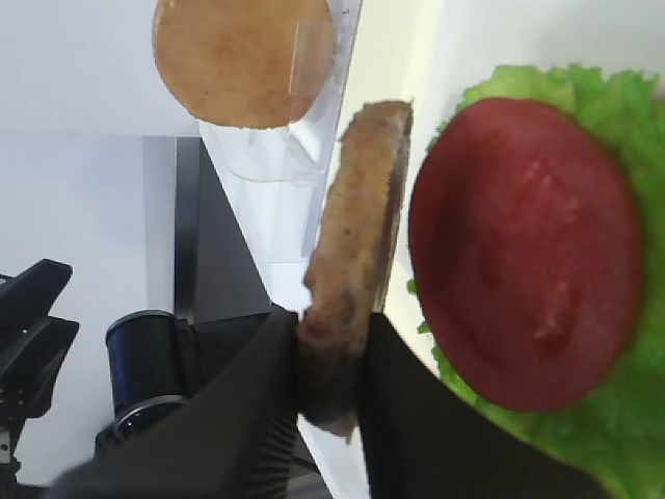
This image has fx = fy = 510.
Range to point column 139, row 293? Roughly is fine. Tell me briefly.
Point column 139, row 293 is at a depth of 143 centimeters.
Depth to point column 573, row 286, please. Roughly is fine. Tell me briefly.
The range from the camera to point column 573, row 286 is 12 centimeters.
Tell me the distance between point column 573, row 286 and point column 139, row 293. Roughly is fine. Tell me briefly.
As the crow flies, point column 573, row 286 to point column 139, row 293 is 145 centimeters.
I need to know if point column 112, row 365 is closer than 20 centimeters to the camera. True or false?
False.
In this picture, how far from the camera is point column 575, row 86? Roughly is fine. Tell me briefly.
Seen from the camera, point column 575, row 86 lies at a depth of 12 centimeters.
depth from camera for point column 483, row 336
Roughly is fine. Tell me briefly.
In this image, the depth of point column 483, row 336 is roughly 14 centimeters.
